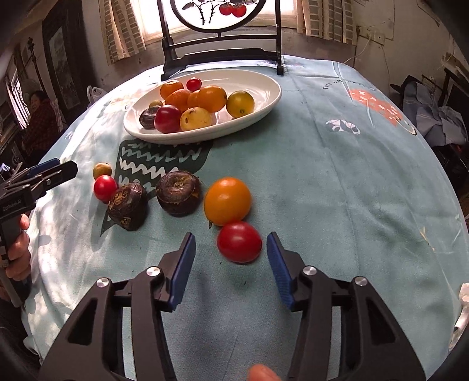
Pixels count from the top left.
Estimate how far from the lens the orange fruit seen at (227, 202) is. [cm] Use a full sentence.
The distance from the camera to the orange fruit seen at (227, 202) is 12.8 cm.
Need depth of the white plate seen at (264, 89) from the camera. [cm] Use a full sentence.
Measured from the camera, the white plate seen at (264, 89) is 27.3 cm away.
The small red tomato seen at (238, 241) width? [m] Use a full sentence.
The width of the small red tomato seen at (238, 241) is 0.031 m.
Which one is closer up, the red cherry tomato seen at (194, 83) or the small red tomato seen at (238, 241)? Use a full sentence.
The nearer to the camera, of the red cherry tomato seen at (194, 83) and the small red tomato seen at (238, 241), is the small red tomato.
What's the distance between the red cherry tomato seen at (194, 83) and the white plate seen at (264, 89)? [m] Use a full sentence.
The direct distance between the red cherry tomato seen at (194, 83) and the white plate seen at (264, 89) works out to 0.138 m.
